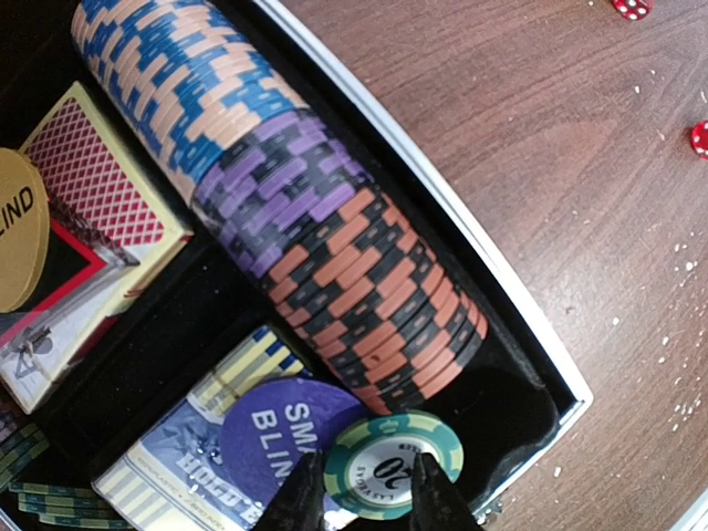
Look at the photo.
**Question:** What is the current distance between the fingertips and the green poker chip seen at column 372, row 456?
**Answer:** Approximately 0.6cm.

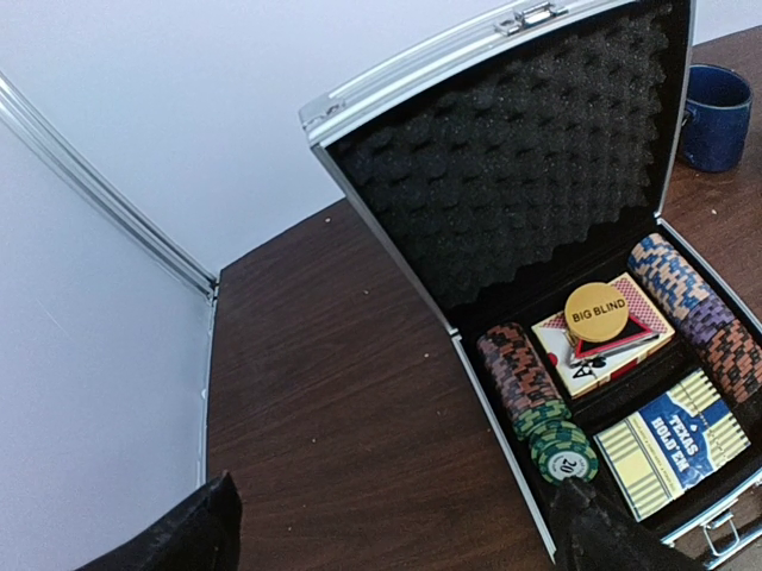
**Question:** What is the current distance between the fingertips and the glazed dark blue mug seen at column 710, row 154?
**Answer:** Approximately 41.5cm.

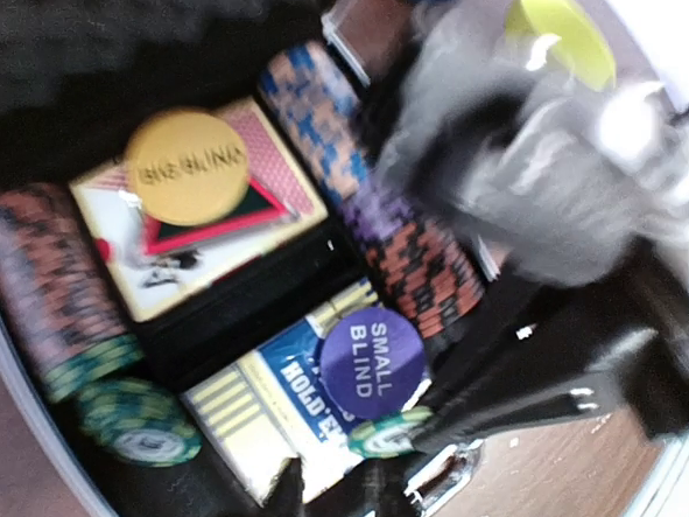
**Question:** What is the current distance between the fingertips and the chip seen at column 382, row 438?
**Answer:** Approximately 4.4cm.

